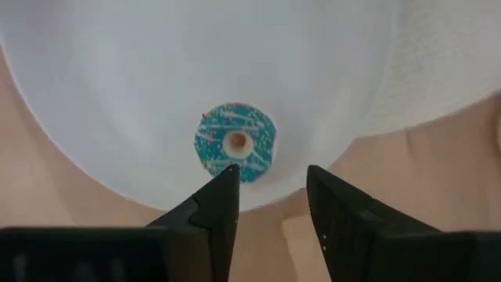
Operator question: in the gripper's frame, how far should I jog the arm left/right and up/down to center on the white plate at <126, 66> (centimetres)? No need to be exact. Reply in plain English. The alignment correction needed for the white plate at <126, 66> in the tool frame is 8 cm left and 4 cm up.
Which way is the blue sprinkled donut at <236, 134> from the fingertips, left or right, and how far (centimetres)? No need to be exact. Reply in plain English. For the fingers to line up with the blue sprinkled donut at <236, 134>, the hand should shift 2 cm left.
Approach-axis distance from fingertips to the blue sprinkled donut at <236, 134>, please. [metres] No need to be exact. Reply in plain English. Depth-wise, along the approach, the blue sprinkled donut at <236, 134> lies in front of the fingers by 0.03 m.
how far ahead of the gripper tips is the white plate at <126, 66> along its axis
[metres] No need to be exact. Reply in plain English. To be level with the white plate at <126, 66>, the gripper must still advance 0.06 m.
